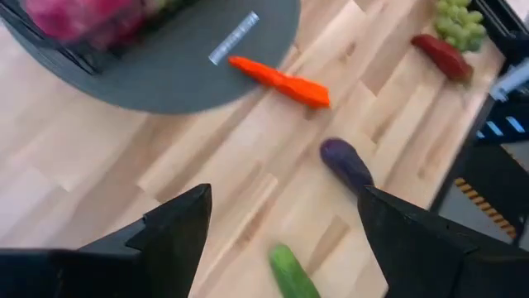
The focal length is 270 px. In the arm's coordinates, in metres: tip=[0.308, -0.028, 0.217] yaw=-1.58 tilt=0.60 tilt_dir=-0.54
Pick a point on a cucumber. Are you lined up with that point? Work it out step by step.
Cucumber: pixel (294, 282)
Spot straight below the gripper: (212, 196)
Error right in the picture ≈ 0.095 m
Error up in the picture ≈ -0.100 m
Picture right, in the arm's axes = (cos(yaw), sin(yaw)) = (cos(-1.58), sin(-1.58)) = (-0.009, -1.000)
Picture up, in the arm's axes = (-sin(yaw), cos(yaw)) = (1.000, -0.009)
Move = error right × picture right + error up × picture up = 0.095 × (-0.009, -1.000) + (-0.100) × (1.000, -0.009) = (-0.101, -0.094) m
Goal = tip + move = (0.308, -0.028) + (-0.101, -0.094) = (0.207, -0.122) m
Distance to move = √((-0.101)² + (-0.094)²) = 0.138 m
Lined up (within 0.02 m)? 0.138 ≥ 0.02, so no
